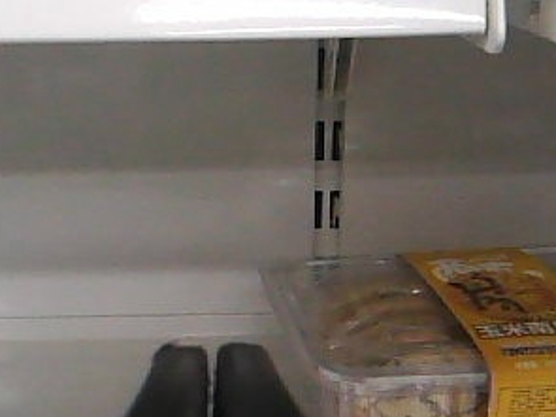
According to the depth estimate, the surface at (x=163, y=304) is 26.1 in from the camera.
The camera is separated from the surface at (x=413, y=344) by 18.6 in.
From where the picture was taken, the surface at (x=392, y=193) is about 25.5 in away.
